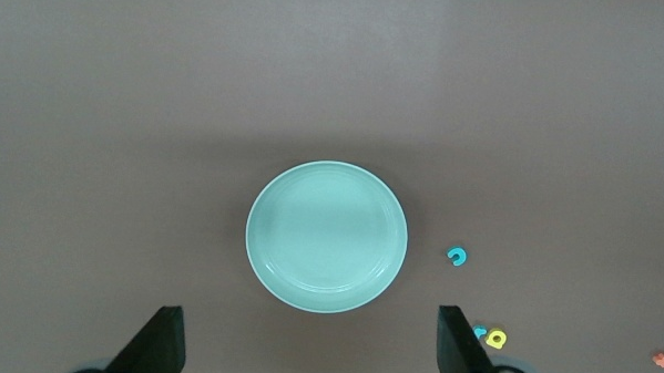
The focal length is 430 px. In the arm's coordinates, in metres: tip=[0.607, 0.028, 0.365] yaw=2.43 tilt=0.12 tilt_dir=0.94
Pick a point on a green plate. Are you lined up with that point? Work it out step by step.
Green plate: at (326, 235)
Where the gripper would land: (327, 140)
Error right in the picture ≈ -0.005 m
Error up in the picture ≈ -0.122 m
Picture right, in the arm's axes = (cos(yaw), sin(yaw)) = (cos(2.43), sin(2.43)) = (-0.757, 0.653)
Picture up, in the arm's axes = (-sin(yaw), cos(yaw)) = (-0.653, -0.757)
Move = error right × picture right + error up × picture up = -0.005 × (-0.757, 0.653) + (-0.122) × (-0.653, -0.757) = (0.083, 0.089) m
Target = tip + move = (0.607, 0.028) + (0.083, 0.089) = (0.690, 0.117) m
Length of the move = √(0.083² + 0.089²) = 0.122 m
Lined up (within 0.02 m)? 0.122 ≥ 0.02, so no
